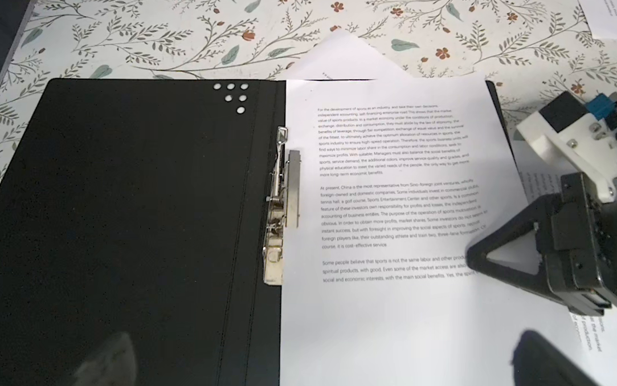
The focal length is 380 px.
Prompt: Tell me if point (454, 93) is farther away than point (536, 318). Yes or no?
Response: Yes.

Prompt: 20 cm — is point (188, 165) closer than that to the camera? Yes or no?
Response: No.

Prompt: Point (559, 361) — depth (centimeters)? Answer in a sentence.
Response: The range from the camera to point (559, 361) is 8.4 cm.

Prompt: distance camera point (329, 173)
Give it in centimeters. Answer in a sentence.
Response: Seen from the camera, point (329, 173) lies at a depth of 36.2 cm.

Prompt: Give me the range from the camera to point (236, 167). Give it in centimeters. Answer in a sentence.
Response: The z-distance from the camera to point (236, 167) is 37.1 cm.

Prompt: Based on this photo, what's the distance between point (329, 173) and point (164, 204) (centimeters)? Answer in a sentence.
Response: The Euclidean distance from point (329, 173) to point (164, 204) measures 15.2 cm.

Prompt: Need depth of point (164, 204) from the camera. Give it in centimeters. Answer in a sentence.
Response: From where the picture was taken, point (164, 204) is about 36.0 cm away.

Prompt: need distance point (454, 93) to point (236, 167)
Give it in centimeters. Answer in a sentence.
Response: The distance from point (454, 93) to point (236, 167) is 23.5 cm.

